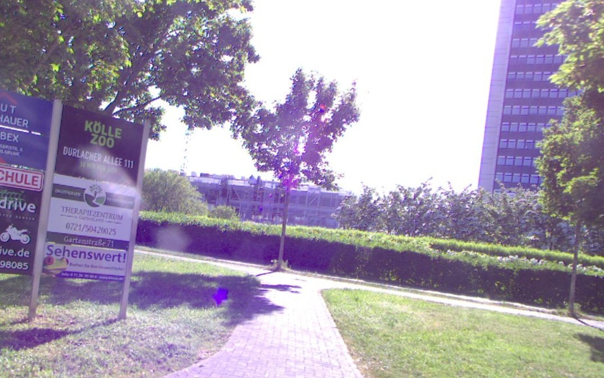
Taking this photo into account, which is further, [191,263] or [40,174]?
[191,263]

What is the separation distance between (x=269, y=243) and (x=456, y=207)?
2065 cm

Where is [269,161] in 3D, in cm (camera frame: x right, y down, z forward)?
(-130, -100, 2171)

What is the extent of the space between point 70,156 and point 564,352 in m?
9.58

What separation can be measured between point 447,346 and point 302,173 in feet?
41.5

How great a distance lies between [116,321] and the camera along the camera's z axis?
7.76 metres

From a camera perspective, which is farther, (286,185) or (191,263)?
(286,185)

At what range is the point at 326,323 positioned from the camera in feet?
34.5

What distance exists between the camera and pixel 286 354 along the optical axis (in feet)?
23.9

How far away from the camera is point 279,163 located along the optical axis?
21.4m

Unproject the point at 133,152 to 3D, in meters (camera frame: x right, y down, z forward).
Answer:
(-2.42, -0.51, 7.84)

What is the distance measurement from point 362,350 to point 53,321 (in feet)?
14.9

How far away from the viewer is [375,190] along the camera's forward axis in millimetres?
43072

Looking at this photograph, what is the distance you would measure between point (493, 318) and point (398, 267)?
9.11 meters

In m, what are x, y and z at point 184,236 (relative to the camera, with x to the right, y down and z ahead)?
(-5.86, 2.24, 27.20)

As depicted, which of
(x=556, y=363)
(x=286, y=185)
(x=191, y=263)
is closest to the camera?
(x=556, y=363)

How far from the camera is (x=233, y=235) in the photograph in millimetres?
26371

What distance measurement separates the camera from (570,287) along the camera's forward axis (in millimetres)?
22024

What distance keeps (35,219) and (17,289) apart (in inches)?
125

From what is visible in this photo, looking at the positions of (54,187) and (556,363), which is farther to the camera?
(556,363)

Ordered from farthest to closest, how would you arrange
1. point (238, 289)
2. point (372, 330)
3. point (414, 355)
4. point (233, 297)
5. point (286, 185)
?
point (286, 185)
point (238, 289)
point (233, 297)
point (372, 330)
point (414, 355)

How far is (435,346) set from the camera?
958 centimetres

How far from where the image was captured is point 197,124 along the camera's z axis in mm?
20698
